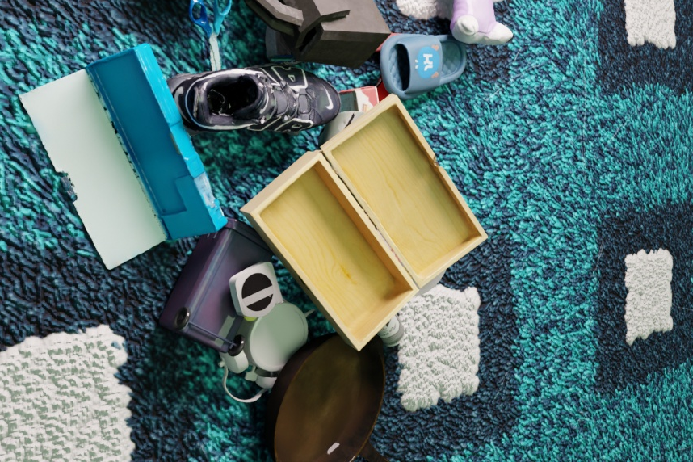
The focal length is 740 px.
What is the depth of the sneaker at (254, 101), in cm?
95.6
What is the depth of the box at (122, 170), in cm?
91.9
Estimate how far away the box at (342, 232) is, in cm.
99.6
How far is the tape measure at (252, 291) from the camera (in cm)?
94.4
